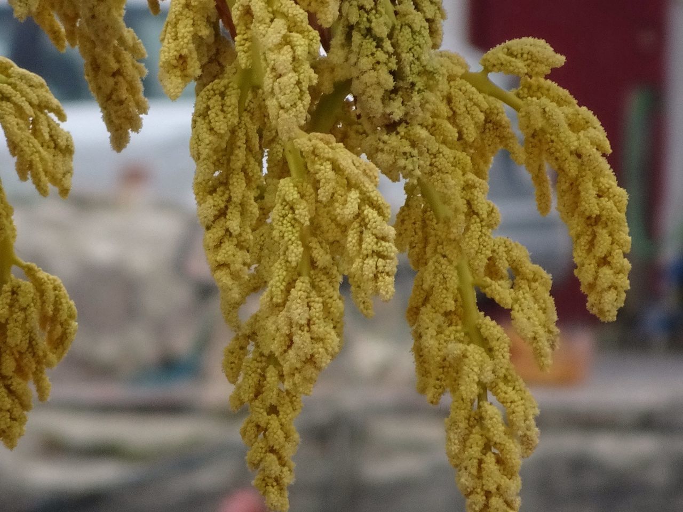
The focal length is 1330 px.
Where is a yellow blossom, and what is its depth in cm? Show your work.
Location: (580, 189)
Edge pixels: (543, 78), (619, 308)
Size in pixels = √((619 − 543)² + (308 − 78)²) = 242 px
True size ≈ 10.5 cm
Depth = focal length × true size ÷ size in pixels = 1330 × 10.5 ÷ 242 = 57.7 cm
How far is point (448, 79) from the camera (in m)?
0.597
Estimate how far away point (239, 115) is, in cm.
56.8
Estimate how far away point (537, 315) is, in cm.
58.3
